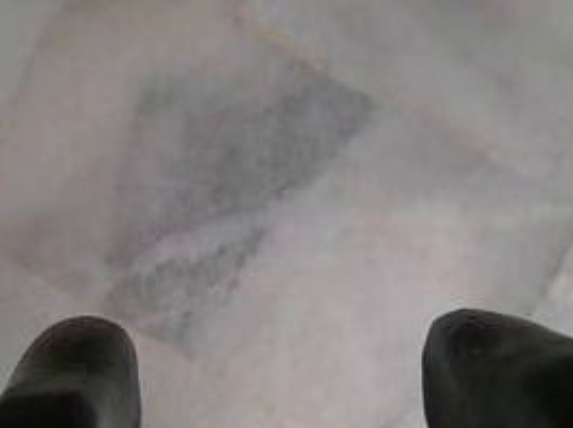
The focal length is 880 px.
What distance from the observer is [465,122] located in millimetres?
721

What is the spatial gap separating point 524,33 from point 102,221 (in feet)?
1.212

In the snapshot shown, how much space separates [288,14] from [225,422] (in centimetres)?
32.9

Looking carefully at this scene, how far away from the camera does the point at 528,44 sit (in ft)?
2.425

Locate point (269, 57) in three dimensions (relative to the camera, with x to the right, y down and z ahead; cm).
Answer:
(-1.5, -12.5, 71.7)

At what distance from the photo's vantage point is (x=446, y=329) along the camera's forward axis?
99mm

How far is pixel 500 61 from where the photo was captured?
734mm

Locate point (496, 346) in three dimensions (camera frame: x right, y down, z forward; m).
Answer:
(0.021, 0.013, 0.089)

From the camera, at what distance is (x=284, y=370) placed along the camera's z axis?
0.670 m

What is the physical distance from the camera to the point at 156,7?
71.6 centimetres

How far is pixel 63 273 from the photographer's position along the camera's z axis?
667 millimetres

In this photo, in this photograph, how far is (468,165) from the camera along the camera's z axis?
0.715m

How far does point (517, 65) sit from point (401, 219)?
0.517 feet

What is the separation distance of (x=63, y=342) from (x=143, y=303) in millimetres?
586

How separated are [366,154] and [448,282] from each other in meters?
0.118

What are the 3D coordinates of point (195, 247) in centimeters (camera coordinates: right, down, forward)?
(-7.1, 2.6, 68.1)

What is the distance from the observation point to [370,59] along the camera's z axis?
72.4 cm

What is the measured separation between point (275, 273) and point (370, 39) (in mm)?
204
